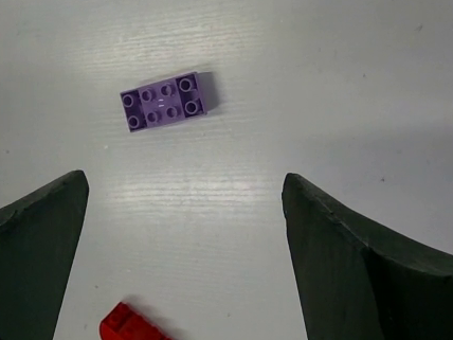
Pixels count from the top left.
**Question:** In the camera's view, would moving the gripper a little to the left bring it sideways nearer to the red lego located at [137, 339]?
**Answer:** yes

**Question:** In image coordinates where y increases downward, which object has the bigger y value: the purple lego located at [164, 102] or the red lego located at [137, 339]?
**Answer:** the red lego

**Question:** Suppose a robot drags the red lego located at [137, 339] a little to the right. Relative to the image, is that toward the centre or away from the centre?
**Answer:** toward the centre

